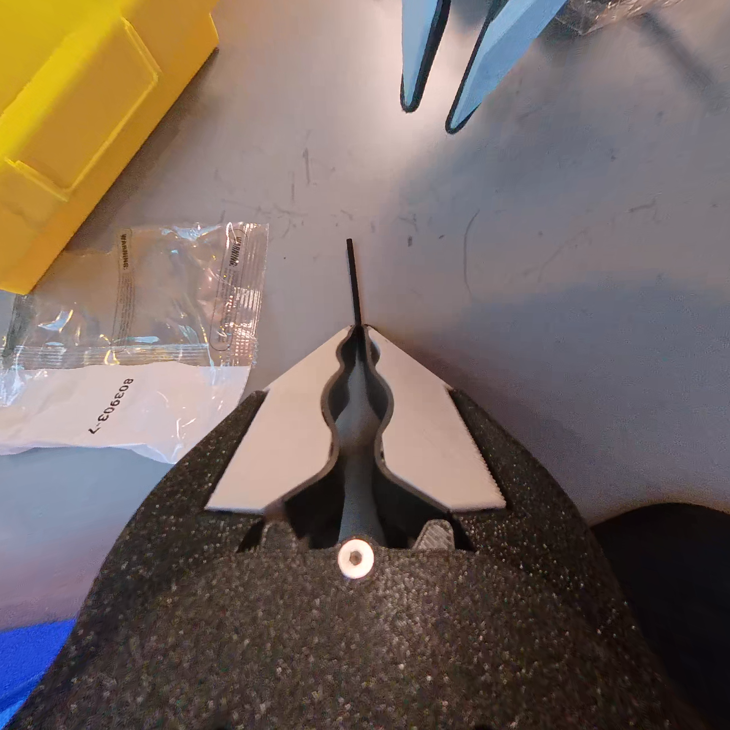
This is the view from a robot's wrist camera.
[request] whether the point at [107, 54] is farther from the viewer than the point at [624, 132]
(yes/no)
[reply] no
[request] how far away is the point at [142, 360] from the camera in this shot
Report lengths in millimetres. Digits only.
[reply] 152
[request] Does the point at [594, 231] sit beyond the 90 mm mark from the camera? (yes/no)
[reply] yes
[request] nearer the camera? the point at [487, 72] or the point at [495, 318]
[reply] point at [487, 72]
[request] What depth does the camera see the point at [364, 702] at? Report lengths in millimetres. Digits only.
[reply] 38
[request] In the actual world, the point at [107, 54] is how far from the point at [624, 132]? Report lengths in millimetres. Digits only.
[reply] 248
